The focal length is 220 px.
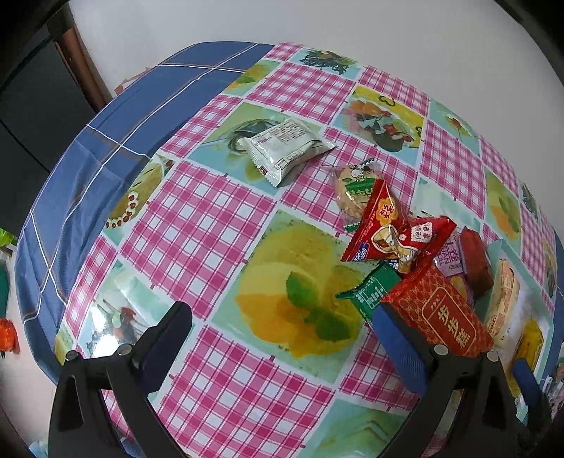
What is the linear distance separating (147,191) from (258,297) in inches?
6.65

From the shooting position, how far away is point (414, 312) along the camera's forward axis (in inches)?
5.15

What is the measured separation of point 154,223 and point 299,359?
0.608ft

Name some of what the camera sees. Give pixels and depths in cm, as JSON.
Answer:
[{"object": "table", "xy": [219, 226], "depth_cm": 19.1}]

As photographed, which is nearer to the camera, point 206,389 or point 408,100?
point 206,389

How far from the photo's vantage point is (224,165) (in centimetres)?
21.1

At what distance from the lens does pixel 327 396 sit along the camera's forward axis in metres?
0.14

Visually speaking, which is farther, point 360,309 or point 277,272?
point 277,272

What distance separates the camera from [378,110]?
9.46 inches

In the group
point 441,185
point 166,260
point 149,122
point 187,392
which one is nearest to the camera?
point 187,392

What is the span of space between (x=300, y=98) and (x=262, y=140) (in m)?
0.11

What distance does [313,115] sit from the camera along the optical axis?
23.7cm

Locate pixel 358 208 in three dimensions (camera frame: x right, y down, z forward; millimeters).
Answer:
(67, -30, 178)

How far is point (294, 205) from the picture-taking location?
19.7 centimetres

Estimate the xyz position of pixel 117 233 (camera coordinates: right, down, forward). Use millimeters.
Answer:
(-180, -10, 188)

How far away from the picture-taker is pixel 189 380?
0.14 metres

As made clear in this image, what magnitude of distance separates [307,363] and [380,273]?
0.302 feet

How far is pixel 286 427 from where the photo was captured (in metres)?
0.13
